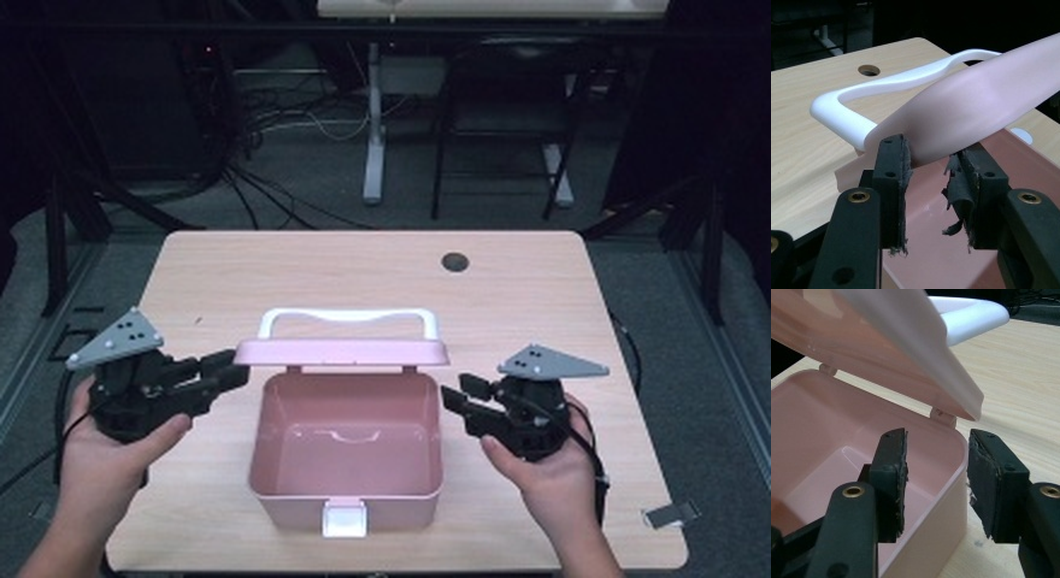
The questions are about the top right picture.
Question: The lid seen at x=1012, y=90 — depth? A rough figure will do. Don't use digits.
Answer: eleven centimetres

Question: Which lies at a shorter distance from the camera: point x=781, y=48 or point x=861, y=112?
Answer: point x=861, y=112

Question: Point x=904, y=94 vs point x=888, y=272: how much deeper into the scene is the first? A rough figure will do. Don't use digits.
Answer: thirty-seven centimetres

Question: If I'm looking through this camera, how far away is point x=771, y=169? A rough figure will do. Don't use digits.
Answer: thirty-six centimetres

Question: What's the range from the camera to point x=835, y=140? A rough figure will do. Don't use digits.
Answer: forty-two centimetres

Question: So how far away from us is point x=1020, y=205 in this picture? A rough figure will do. Don't use digits.
Answer: seven centimetres

